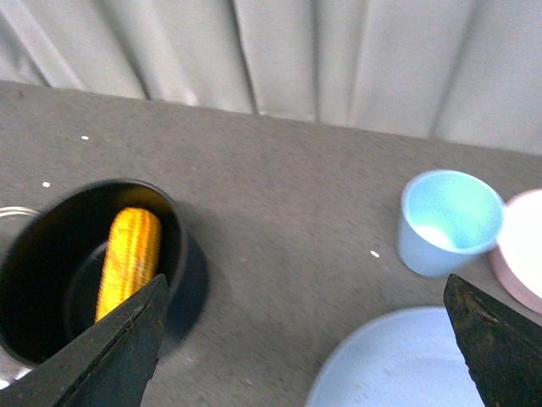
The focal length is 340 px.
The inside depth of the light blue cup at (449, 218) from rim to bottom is 73 mm.
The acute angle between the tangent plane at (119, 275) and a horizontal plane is 10 degrees.
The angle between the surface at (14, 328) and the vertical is 7 degrees.
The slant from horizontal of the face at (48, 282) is 89 degrees.
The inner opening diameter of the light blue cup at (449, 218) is 70 mm.
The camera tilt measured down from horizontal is 56 degrees.
